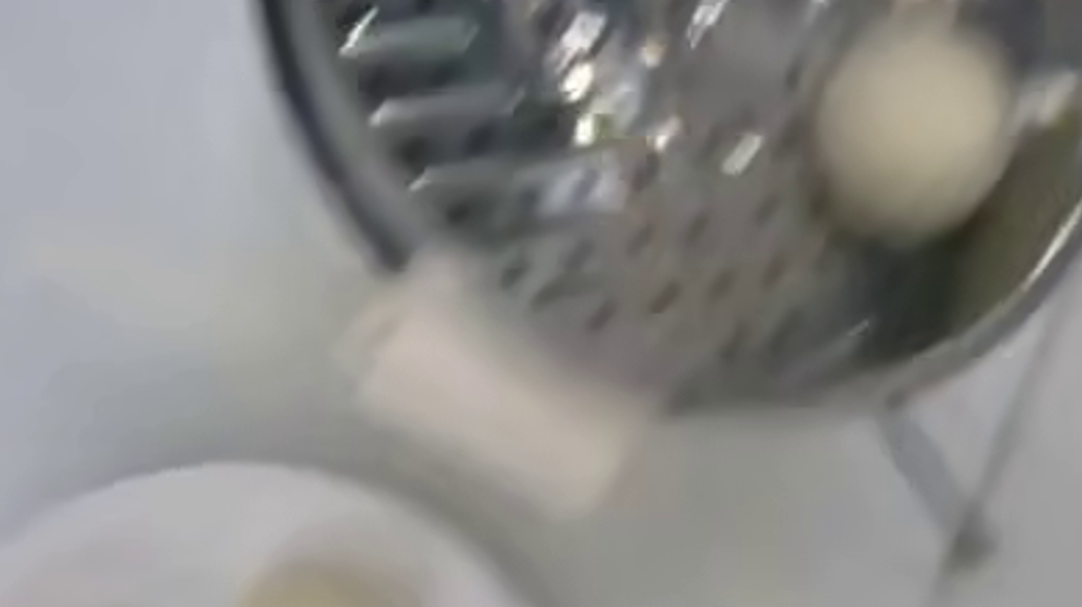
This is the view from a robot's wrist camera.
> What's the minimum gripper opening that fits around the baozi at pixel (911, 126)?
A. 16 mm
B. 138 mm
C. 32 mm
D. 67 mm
D
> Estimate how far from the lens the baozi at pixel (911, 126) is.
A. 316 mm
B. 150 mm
A
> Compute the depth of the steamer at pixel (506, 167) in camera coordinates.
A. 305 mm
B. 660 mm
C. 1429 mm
A
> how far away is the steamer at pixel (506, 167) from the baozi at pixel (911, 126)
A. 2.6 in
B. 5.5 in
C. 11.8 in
B
